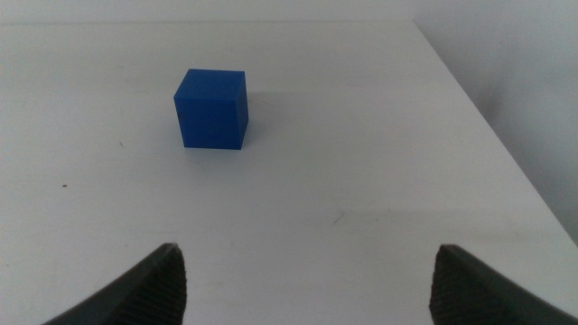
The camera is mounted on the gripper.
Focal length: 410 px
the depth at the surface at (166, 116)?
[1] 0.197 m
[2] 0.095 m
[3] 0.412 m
[3] 0.412 m
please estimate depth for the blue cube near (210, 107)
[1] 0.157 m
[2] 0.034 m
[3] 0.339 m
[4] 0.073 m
[3] 0.339 m
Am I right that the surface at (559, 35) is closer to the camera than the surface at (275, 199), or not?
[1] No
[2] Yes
[1] No
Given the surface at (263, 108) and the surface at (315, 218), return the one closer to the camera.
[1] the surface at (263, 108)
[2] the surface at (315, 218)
[2] the surface at (315, 218)
